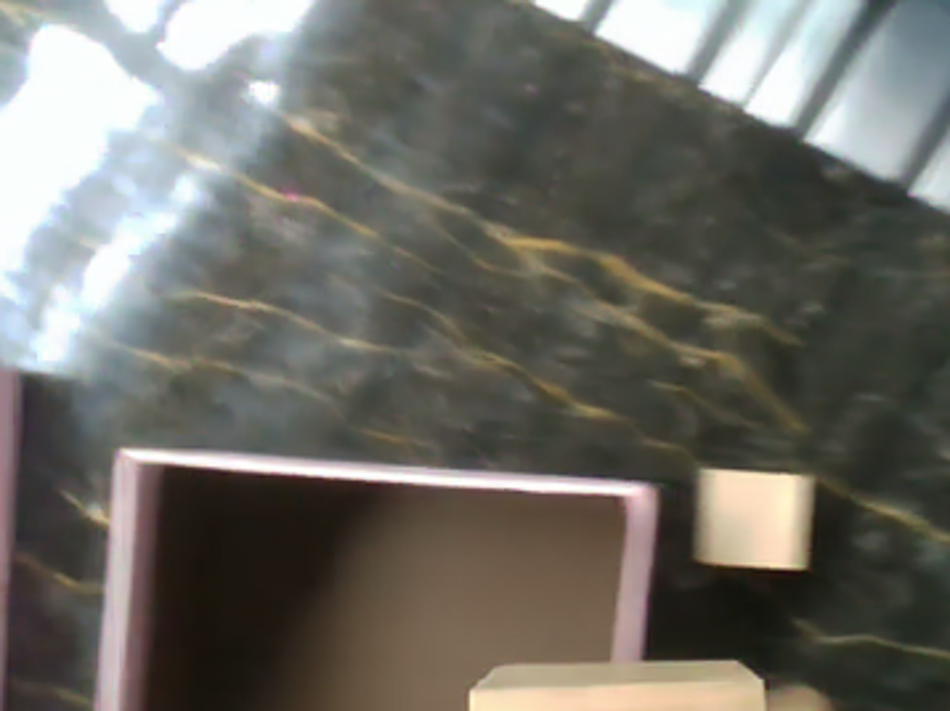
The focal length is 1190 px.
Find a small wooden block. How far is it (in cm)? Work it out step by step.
Location: (752, 505)
Endpoints: (696, 515), (810, 524)
Apparent size = √((810 − 696)² + (524 − 515)²) = 114 px
Physical size ≈ 3.6 cm
Distance from the camera = focal length × physical size / apparent size = 1190 × 3.6 / 114 = 37.6 cm
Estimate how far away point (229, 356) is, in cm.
40.5
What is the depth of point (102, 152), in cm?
40.4
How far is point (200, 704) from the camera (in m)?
0.403
